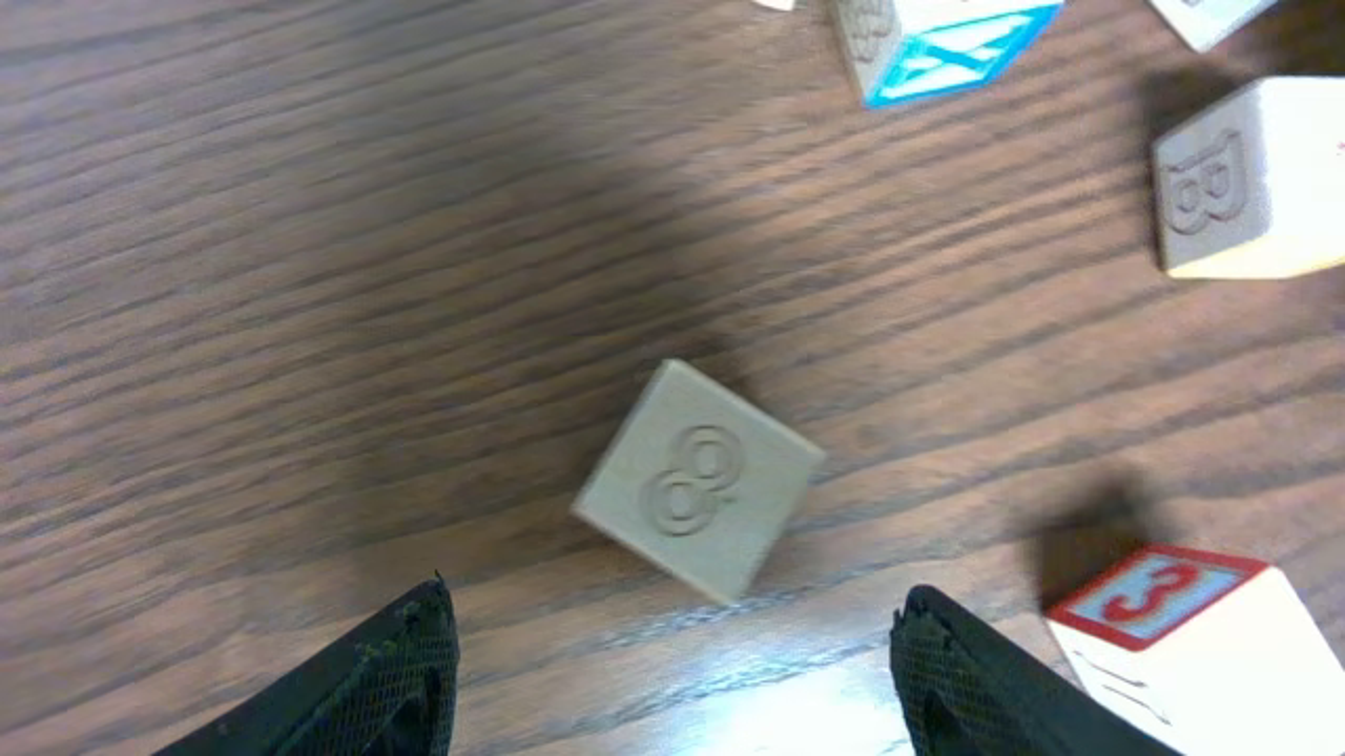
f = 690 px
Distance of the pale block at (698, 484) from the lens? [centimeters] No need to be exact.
11
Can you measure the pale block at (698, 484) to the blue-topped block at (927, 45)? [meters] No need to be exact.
0.10
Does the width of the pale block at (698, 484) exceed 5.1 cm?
No
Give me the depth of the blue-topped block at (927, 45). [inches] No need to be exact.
5
